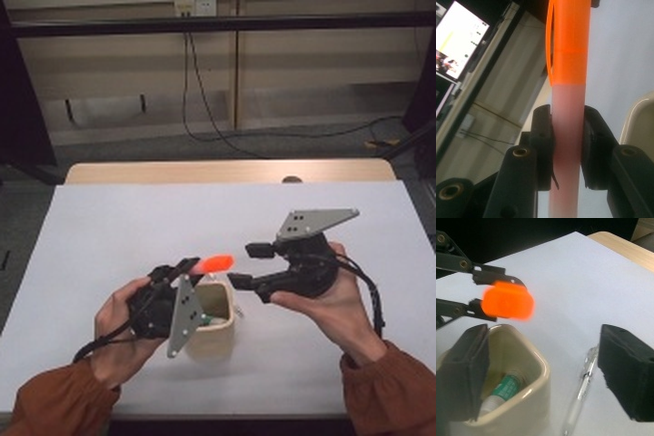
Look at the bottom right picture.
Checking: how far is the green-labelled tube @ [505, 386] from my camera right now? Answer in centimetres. 21 centimetres
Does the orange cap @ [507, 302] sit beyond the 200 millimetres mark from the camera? No
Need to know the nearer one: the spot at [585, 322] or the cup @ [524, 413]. The cup @ [524, 413]
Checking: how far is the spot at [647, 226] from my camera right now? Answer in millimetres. 1503 millimetres
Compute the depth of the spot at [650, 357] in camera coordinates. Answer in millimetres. 76 millimetres
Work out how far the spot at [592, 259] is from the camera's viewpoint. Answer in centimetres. 49 centimetres
